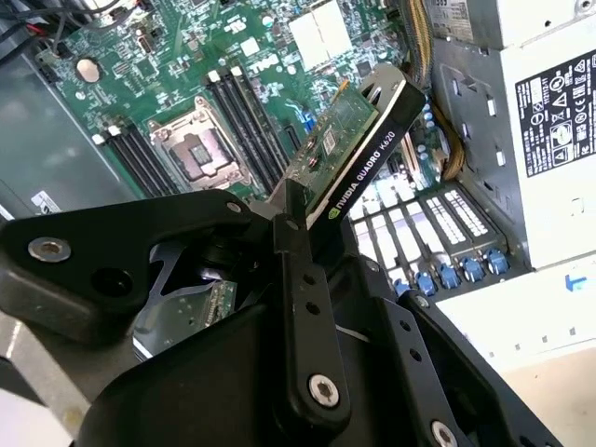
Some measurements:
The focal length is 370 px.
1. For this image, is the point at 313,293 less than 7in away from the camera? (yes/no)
Yes
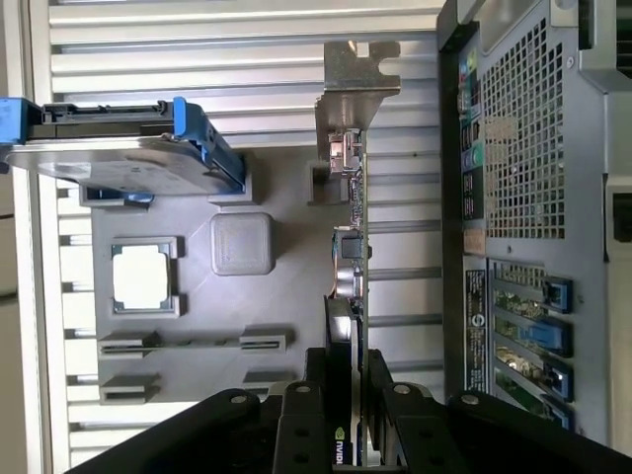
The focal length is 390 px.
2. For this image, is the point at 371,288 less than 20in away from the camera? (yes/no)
Yes
